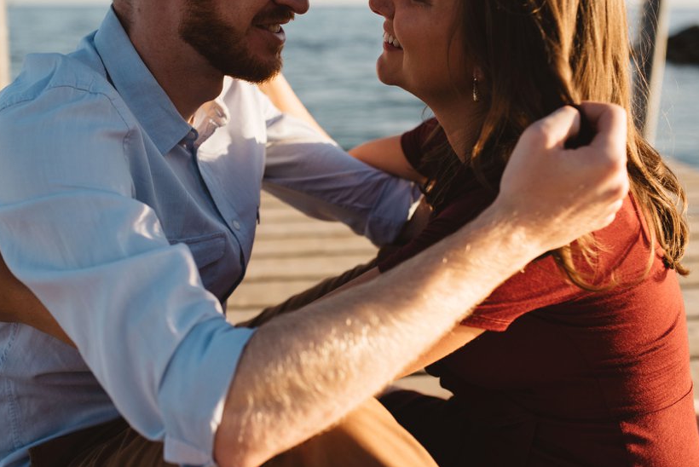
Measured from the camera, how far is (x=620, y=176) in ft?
4.27

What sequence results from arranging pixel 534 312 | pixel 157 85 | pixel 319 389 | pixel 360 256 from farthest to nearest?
1. pixel 360 256
2. pixel 157 85
3. pixel 534 312
4. pixel 319 389

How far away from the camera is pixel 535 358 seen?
1584 millimetres

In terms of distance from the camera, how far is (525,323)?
1.56 metres

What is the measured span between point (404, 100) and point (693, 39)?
55.3 feet

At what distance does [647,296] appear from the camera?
159 cm

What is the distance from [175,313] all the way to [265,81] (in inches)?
48.0

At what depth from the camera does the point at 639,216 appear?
159cm

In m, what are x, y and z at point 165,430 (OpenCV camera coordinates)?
(-0.28, 0.30, 1.20)

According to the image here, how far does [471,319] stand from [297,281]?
84.4 inches

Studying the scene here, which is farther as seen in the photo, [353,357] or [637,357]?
[637,357]

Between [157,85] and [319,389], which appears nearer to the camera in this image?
[319,389]

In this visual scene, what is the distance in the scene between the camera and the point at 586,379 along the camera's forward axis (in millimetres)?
1570

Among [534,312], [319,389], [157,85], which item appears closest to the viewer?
[319,389]

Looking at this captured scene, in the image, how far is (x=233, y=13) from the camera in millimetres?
2155

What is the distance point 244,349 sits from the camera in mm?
1195

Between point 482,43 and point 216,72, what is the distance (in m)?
0.79

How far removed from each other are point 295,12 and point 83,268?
1255mm

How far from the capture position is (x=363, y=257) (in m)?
3.83

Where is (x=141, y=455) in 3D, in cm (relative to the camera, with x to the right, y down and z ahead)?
(-41, 44, 154)

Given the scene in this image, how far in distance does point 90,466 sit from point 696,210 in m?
3.93

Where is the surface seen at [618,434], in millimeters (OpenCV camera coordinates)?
(530, 395, 1574)

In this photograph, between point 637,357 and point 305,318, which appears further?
point 637,357
